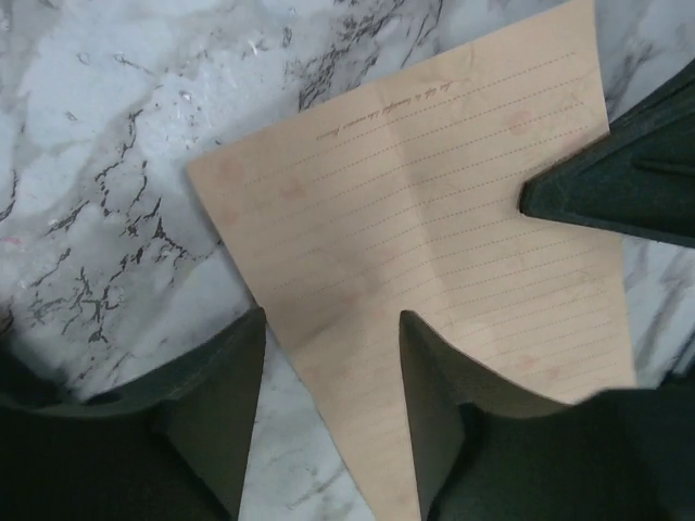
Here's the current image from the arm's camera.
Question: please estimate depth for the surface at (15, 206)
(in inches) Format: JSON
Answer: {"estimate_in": 5.2}

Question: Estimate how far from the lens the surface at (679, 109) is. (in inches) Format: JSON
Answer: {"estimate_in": 5.1}

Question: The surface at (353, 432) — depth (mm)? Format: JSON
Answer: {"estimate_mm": 194}

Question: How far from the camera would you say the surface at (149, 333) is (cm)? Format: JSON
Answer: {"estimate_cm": 15.4}

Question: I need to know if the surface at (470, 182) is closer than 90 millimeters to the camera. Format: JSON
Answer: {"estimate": false}

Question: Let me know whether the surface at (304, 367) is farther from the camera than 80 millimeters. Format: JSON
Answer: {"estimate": true}

